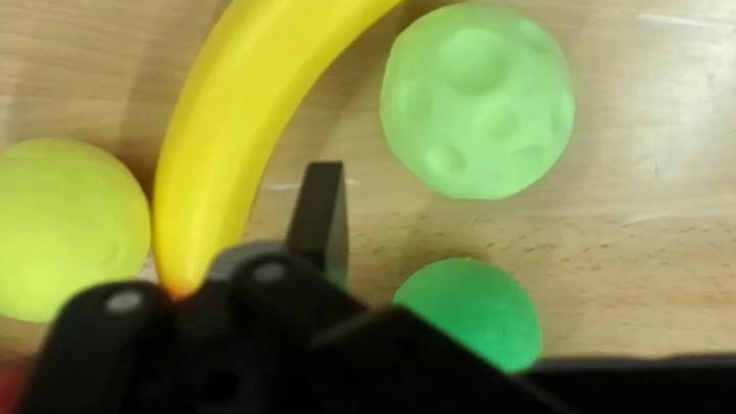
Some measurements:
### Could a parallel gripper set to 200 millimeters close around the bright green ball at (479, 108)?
yes

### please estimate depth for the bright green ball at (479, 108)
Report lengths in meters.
0.241

